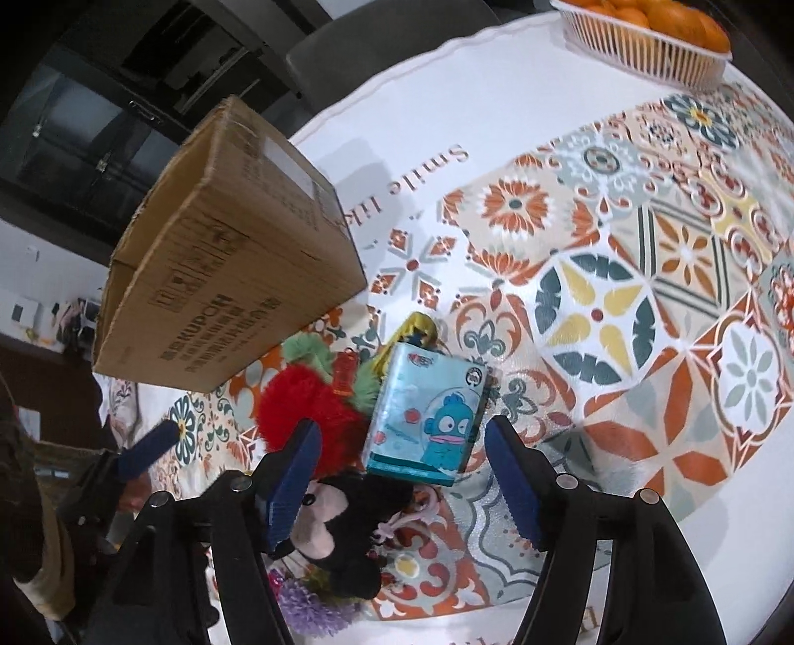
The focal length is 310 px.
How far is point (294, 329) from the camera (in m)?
0.253
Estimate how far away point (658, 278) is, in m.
0.144
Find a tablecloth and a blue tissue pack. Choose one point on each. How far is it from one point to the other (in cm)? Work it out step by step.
Tablecloth: at (496, 99), depth ≈ 23.0 cm
Blue tissue pack: at (427, 422), depth ≈ 15.4 cm
Difference in the image plane ≈ 30.2 cm
Depth difference = 23.0 − 15.4 = 7.6 cm
Total distance = √(difference in the image plane² + depth difference²) = √(30.2² + 7.6²) = 31.1 cm
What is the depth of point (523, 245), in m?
0.191
